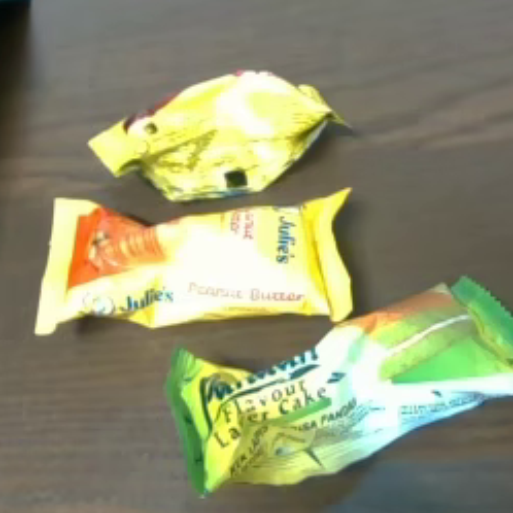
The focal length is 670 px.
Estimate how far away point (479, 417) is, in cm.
21.7
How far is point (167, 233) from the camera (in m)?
0.261
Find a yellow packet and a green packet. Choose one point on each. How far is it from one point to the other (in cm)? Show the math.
Yellow packet: pixel (235, 262), depth: about 25.2 cm
Green packet: pixel (415, 361), depth: about 20.9 cm
Difference across the image: about 6.3 cm
Depth difference = 25.2 - 20.9 = 4.3 cm
Distance = sqrt(difference across the image^2 + depth difference^2) = sqrt(6.3^2 + 4.3^2) = 7.6 cm
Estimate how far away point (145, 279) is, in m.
0.254
